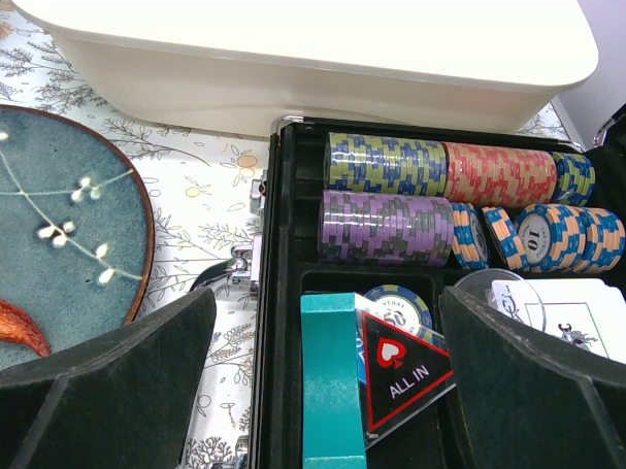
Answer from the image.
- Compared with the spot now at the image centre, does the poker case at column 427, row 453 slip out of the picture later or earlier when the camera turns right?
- later
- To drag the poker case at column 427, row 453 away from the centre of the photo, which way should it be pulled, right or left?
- right
